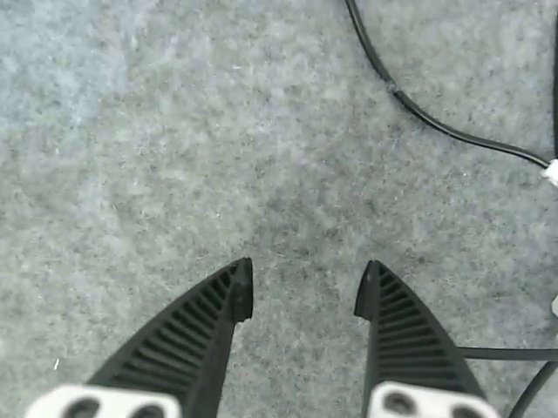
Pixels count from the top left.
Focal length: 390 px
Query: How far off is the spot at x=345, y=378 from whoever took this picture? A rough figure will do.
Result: 6 in.
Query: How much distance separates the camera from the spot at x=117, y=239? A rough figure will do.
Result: 6 in.
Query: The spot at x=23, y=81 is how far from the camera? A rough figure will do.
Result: 6 in.
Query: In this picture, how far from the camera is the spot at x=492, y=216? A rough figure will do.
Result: 6 in.
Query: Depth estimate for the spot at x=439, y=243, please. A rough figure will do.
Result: 6 in.
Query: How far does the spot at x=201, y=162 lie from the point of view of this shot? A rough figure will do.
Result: 6 in.
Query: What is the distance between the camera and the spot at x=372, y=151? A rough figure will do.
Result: 6 in.
